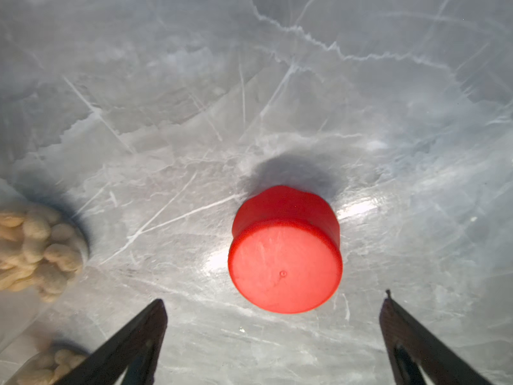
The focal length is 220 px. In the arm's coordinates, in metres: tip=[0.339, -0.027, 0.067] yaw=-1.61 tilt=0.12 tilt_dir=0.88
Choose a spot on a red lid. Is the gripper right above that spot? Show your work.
Red lid: pixel (284, 258)
Where the gripper would land: (279, 267)
Offset right in the picture: about 0.003 m
Offset up in the picture: about 0.006 m
Picture right, in the arm's axes = (cos(yaw), sin(yaw)) = (cos(-1.61), sin(-1.61)) = (-0.039, -0.999)
Picture up, in the arm's axes = (-sin(yaw), cos(yaw)) = (0.999, -0.039)
Move = offset right * picture right + offset up * picture up = 0.003 * (-0.039, -0.999) + 0.006 * (0.999, -0.039) = (0.006, -0.003) m
Goal = tip + move = (0.339, -0.027) + (0.006, -0.003) = (0.345, -0.030) m
Length of the move = sqrt(0.006^2 + (-0.003)^2) = 0.007 m
Lined up (within 0.02 m)? 0.007 < 0.02, so yes
